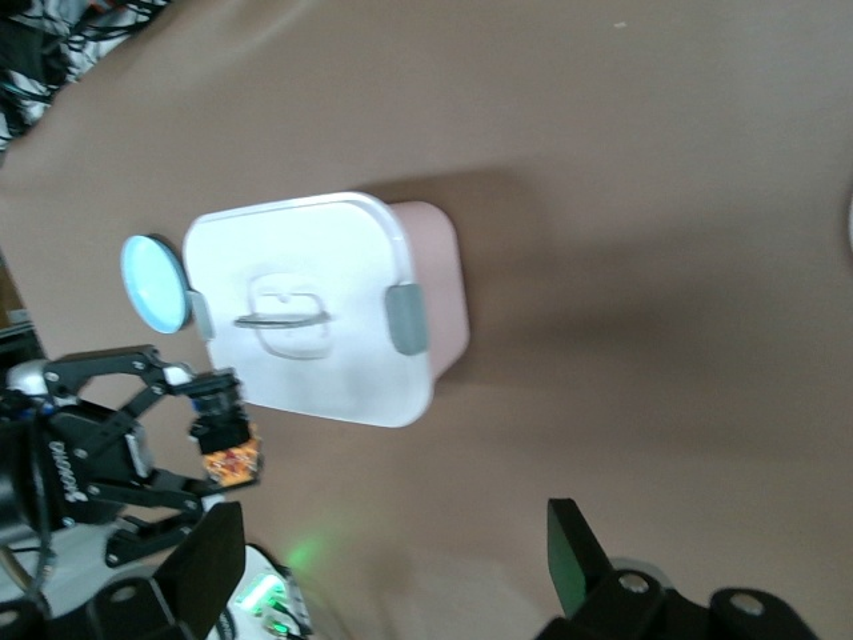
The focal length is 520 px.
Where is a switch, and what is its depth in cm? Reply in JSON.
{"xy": [232, 455], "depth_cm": 33.7}
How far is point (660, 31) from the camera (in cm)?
42.8
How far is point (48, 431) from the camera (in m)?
0.323
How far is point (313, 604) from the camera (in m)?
1.022
